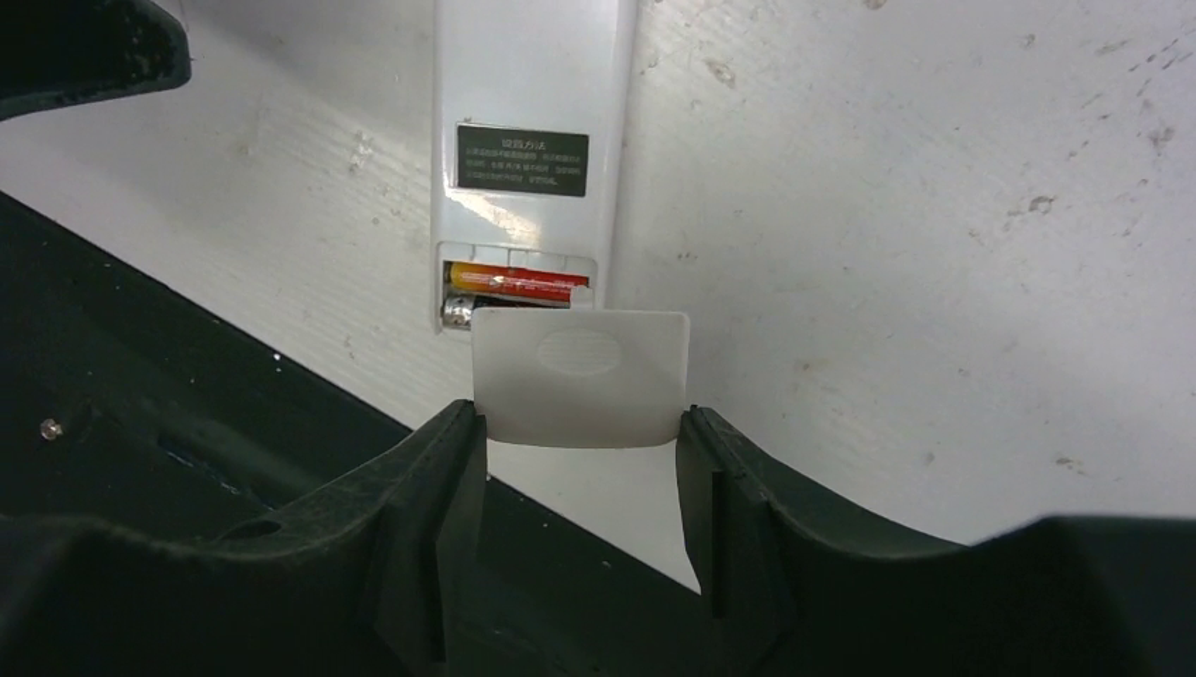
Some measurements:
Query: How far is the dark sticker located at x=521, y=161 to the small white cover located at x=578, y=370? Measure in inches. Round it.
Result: 3 in
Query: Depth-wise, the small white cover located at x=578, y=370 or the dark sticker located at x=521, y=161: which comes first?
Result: the small white cover
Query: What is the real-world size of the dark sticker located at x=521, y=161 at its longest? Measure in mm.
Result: 37 mm
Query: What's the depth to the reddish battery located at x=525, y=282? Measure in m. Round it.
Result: 0.19 m
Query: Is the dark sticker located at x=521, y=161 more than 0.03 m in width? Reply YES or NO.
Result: NO
